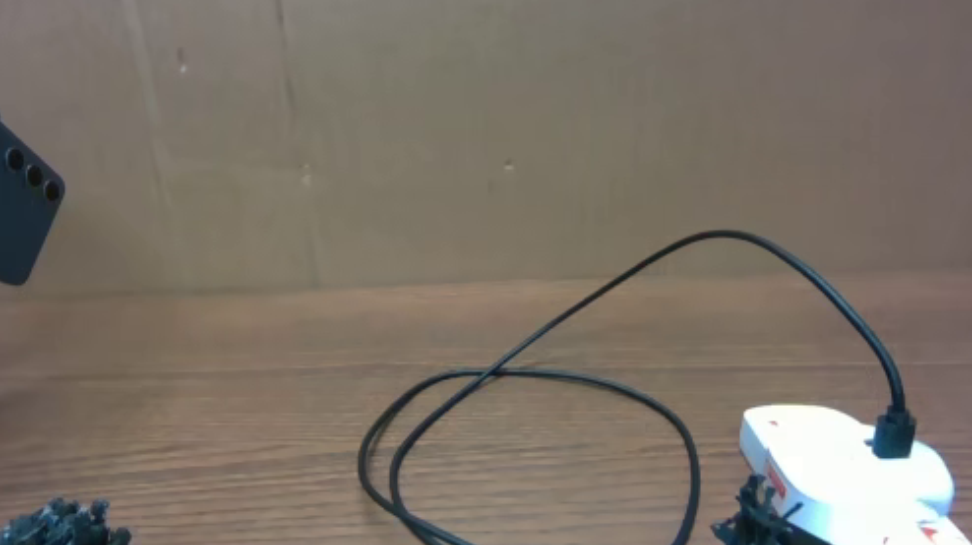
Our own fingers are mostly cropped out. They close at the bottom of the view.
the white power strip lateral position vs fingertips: Right 7.5 inches.
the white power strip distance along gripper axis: 5.5 inches.
